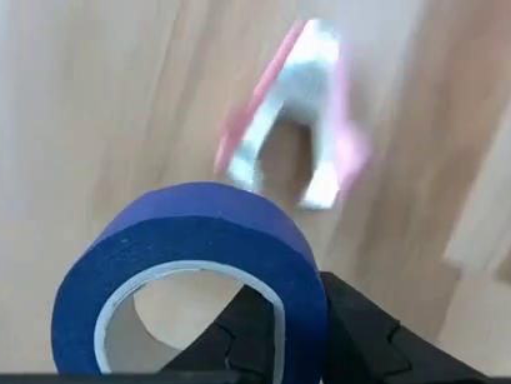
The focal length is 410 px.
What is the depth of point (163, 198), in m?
0.093
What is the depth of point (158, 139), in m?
0.146
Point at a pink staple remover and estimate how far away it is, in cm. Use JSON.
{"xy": [301, 88], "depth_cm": 13.4}
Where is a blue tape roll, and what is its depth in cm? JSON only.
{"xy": [208, 223], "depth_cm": 8.1}
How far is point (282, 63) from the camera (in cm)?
13.9
